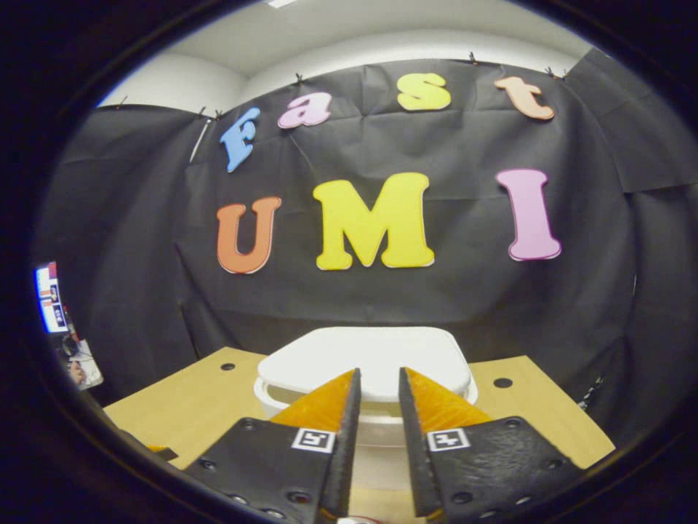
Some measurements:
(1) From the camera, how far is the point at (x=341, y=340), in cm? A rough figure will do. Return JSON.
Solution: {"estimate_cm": 29}
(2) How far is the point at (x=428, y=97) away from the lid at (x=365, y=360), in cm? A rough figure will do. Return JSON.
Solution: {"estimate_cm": 87}
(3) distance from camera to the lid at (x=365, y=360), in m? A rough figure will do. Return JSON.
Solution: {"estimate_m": 0.22}
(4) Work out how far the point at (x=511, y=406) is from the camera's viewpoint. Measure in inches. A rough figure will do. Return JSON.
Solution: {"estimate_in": 13}
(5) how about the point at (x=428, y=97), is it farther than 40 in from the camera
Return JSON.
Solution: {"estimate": false}
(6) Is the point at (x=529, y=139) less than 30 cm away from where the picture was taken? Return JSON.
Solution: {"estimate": false}
